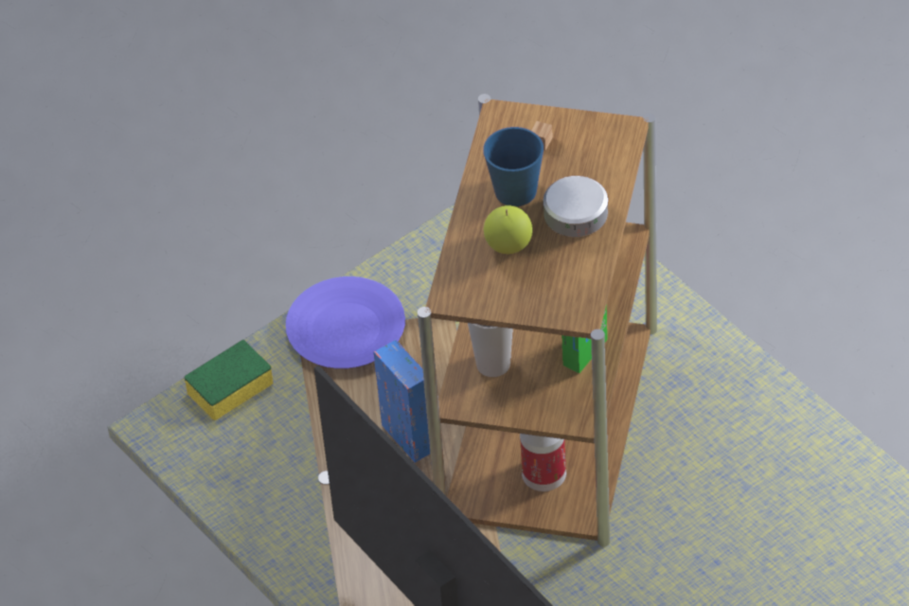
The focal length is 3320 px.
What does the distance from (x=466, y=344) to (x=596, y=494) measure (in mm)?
273

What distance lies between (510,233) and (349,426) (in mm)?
329

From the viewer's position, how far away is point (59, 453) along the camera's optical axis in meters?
5.601

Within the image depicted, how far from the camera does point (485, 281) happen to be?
14.312ft

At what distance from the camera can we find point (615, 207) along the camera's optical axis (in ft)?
14.550

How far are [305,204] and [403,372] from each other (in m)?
1.345

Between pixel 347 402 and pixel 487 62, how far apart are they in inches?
77.34

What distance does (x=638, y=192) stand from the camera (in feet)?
19.410

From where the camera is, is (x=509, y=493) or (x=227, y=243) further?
(x=227, y=243)

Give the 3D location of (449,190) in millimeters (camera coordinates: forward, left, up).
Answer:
(5943, 9, 201)

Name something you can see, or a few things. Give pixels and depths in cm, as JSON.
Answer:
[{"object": "plate", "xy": [344, 321], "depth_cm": 491.8}, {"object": "box", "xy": [402, 400], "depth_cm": 465.6}]

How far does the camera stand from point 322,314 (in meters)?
4.929

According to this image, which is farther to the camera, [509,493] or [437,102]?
[437,102]

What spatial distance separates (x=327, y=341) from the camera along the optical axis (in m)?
4.895

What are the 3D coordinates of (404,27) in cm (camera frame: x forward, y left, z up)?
(621.6, 9.3, 51.5)

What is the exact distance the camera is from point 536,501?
15.339 ft

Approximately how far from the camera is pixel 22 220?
5950 mm
